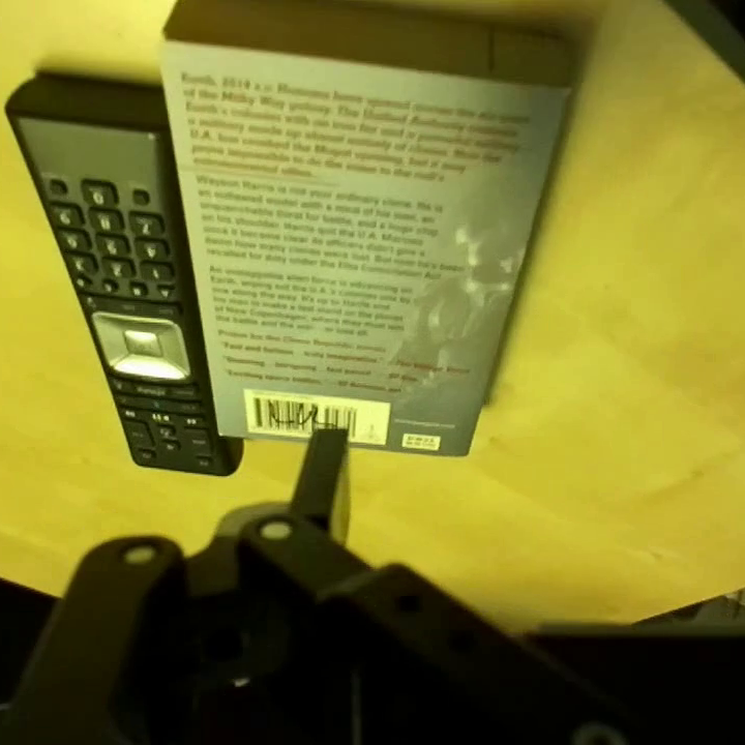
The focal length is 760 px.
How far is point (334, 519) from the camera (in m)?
0.13
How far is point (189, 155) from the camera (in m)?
0.22
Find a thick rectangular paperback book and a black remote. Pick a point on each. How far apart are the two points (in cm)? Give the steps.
Thick rectangular paperback book: at (364, 115), depth ≈ 21.0 cm
Black remote: at (89, 122), depth ≈ 22.1 cm
Difference in the image plane ≈ 8.1 cm
Depth difference = 22.1 - 21.0 = 1.1 cm
Straight-line distance = √(difference in the image plane² + depth difference²) = √(8.1² + 1.1²) = 8.2 cm
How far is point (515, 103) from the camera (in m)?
0.20
